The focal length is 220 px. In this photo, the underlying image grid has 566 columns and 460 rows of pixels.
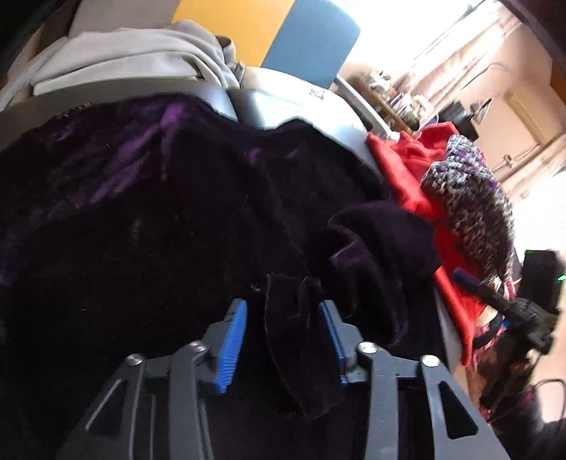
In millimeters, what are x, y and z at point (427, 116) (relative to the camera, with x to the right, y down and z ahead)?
(1055, -945, 1101)

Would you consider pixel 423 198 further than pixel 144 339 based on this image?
Yes

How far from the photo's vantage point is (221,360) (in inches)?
2.78

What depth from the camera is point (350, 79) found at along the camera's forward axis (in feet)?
3.503

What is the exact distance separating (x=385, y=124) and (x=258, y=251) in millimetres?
855

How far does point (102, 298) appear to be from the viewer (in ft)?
0.291

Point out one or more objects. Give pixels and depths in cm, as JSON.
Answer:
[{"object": "velvet", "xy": [294, 340], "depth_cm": 13.0}]

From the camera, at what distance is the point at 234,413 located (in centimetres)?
9.7

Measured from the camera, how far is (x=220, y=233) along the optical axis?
0.142 m

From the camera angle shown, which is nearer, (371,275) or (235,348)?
(235,348)

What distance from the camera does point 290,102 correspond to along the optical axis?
0.322 m

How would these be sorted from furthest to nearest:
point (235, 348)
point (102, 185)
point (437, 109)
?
point (437, 109), point (102, 185), point (235, 348)

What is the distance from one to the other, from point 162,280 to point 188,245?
0.028 m

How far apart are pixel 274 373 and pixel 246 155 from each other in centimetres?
17.1

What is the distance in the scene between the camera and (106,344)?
8.1 cm

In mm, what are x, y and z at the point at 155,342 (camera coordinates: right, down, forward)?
(-69, 52, 97)

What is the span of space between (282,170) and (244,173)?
1.73 inches

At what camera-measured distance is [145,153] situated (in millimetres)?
131
